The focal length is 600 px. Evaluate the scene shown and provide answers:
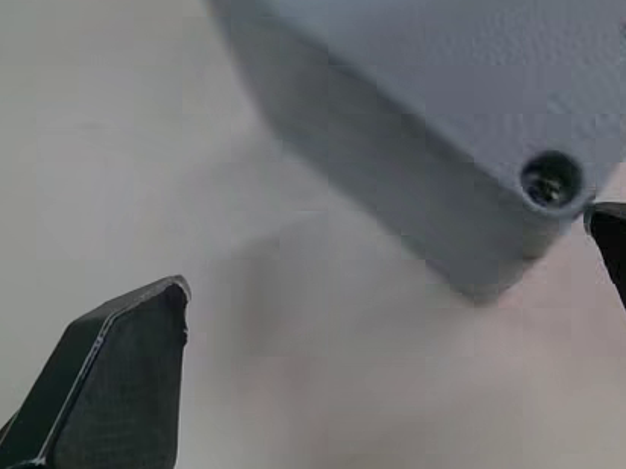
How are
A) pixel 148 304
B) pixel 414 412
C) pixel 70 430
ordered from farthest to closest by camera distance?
pixel 414 412
pixel 148 304
pixel 70 430

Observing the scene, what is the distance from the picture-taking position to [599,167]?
0.247 ft

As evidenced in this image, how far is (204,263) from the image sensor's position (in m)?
0.137

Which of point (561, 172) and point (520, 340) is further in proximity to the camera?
point (520, 340)

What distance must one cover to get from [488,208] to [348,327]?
5.3 centimetres

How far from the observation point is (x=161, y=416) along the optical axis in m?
0.087

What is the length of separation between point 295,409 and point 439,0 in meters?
0.082

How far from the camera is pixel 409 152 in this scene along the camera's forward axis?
9.3 cm

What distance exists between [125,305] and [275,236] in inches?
2.29

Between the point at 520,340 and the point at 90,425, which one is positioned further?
the point at 520,340

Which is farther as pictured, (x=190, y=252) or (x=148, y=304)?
(x=190, y=252)

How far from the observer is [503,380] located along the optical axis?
0.122 metres

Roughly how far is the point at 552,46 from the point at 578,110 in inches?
0.40

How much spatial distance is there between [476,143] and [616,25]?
27mm

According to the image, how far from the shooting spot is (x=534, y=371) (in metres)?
0.121

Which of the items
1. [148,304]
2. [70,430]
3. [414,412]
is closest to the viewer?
[70,430]

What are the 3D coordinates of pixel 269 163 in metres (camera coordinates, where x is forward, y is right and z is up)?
(0.146, -0.011, 0.018)

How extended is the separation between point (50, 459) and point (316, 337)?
0.074 meters

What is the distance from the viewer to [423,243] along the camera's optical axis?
5.05 inches

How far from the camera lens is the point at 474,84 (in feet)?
0.261

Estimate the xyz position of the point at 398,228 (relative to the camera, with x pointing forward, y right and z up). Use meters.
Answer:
(0.134, 0.019, 0.001)

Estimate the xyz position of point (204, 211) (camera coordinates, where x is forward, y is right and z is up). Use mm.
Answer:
(142, -26, 5)

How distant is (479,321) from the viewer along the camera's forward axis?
12.9cm
